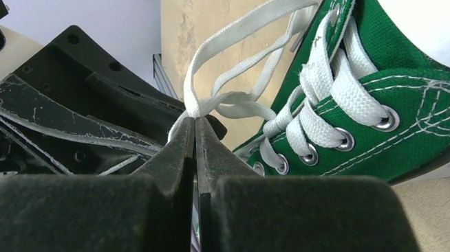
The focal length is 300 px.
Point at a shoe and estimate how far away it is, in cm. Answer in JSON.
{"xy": [376, 111], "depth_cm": 9.2}
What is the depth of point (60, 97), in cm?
18.2
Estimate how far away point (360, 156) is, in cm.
10.6
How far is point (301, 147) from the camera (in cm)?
12.1
